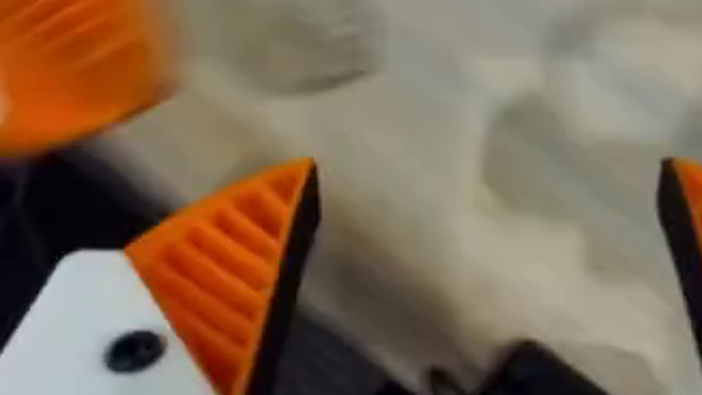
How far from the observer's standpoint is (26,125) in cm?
27.4

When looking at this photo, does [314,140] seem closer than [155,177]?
Yes

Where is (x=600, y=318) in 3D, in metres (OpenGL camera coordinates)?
(0.130, -0.064, -0.403)

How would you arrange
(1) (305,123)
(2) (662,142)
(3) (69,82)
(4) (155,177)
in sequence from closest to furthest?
1. (3) (69,82)
2. (2) (662,142)
3. (1) (305,123)
4. (4) (155,177)

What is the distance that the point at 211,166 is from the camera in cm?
46.4

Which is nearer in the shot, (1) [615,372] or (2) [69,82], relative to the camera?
(2) [69,82]

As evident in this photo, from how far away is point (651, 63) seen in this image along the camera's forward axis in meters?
0.355

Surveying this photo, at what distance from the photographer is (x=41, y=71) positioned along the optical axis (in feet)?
0.876

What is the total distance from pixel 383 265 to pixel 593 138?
0.451 ft

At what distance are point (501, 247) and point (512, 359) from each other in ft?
0.199

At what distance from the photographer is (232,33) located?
0.435 m

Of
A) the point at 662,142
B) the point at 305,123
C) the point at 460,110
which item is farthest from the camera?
the point at 305,123

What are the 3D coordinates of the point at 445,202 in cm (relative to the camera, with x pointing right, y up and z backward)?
(5.0, -0.3, -41.6)

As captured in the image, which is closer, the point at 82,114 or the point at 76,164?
the point at 82,114

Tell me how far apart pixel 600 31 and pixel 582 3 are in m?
0.016

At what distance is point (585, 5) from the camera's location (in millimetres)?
359

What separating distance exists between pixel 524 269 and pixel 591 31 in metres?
0.130

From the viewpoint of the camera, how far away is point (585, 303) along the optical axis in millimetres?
403

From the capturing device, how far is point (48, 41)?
0.864ft

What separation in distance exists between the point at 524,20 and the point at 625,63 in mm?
53

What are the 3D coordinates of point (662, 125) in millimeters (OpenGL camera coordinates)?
(150, 34, -361)

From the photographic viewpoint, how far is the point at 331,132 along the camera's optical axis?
0.429m

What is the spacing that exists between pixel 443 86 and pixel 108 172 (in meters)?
0.214
